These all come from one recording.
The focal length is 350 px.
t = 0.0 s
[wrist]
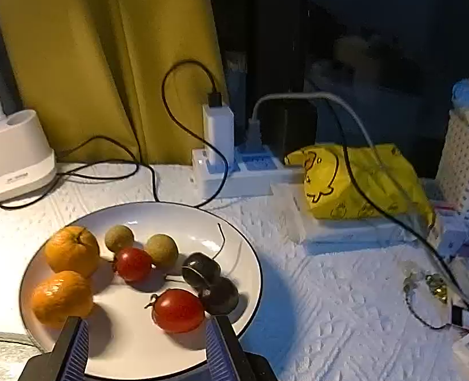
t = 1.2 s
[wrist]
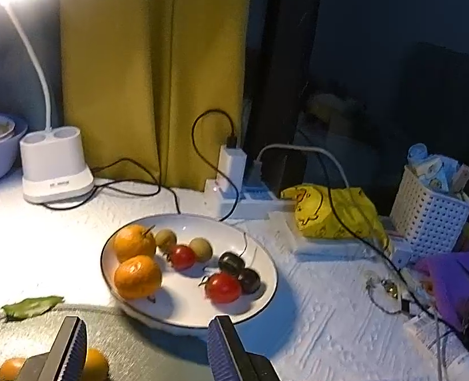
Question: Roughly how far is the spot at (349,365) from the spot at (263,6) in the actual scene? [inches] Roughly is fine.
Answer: 20 inches.

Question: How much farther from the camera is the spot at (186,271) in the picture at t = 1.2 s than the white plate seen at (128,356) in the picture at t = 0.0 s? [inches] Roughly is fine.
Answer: 6 inches.

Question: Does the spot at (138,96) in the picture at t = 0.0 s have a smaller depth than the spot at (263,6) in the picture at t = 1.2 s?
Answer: Yep.

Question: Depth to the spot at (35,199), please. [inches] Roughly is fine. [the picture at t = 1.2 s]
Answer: 16 inches.

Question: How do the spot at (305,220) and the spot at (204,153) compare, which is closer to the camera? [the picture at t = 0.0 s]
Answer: The spot at (305,220).

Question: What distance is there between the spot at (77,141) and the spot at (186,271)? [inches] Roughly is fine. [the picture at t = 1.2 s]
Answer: 10 inches.

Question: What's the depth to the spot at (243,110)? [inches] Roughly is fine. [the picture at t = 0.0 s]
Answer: 18 inches.

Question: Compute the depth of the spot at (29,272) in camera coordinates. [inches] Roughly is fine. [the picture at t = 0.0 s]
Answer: 9 inches.

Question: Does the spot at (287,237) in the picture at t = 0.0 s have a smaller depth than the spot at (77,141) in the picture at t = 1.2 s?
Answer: Yep.

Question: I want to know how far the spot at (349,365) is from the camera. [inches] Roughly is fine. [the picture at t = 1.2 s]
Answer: 12 inches.

